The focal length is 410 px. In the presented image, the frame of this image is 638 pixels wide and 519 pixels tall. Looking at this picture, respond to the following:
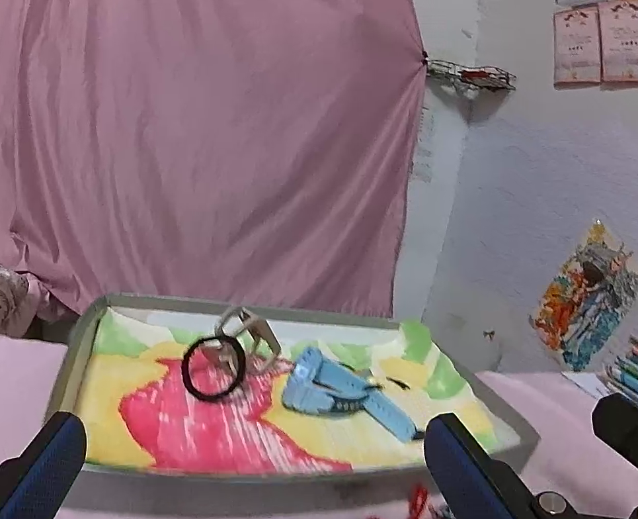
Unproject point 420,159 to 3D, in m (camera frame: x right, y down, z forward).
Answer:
(0.372, -0.362, 1.411)

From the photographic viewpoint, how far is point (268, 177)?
49.22 inches

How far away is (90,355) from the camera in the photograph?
294 mm

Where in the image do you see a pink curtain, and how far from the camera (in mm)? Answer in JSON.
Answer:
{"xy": [130, 71], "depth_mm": 1047}

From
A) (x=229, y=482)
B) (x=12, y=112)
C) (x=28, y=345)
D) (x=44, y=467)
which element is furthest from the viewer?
(x=12, y=112)

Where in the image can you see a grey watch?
(252, 332)

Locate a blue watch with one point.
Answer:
(338, 388)

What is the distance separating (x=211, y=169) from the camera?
1200 mm

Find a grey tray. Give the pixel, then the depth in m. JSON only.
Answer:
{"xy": [104, 484], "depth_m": 0.150}

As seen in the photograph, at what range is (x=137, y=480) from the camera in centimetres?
15.4

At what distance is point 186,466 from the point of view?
20.5 centimetres

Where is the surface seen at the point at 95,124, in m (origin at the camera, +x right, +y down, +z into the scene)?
(-0.655, -0.430, 1.054)

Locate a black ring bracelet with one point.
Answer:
[213,369]

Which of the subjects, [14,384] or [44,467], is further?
[14,384]

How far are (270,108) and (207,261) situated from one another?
52.2 cm

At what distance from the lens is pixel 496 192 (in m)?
1.291

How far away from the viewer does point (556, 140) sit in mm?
1045

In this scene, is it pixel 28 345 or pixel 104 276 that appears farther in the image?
pixel 104 276

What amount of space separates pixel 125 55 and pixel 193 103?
0.269 m

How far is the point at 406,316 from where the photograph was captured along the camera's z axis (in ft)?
5.118

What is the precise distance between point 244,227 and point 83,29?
0.837m

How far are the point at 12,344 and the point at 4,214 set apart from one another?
1037 mm
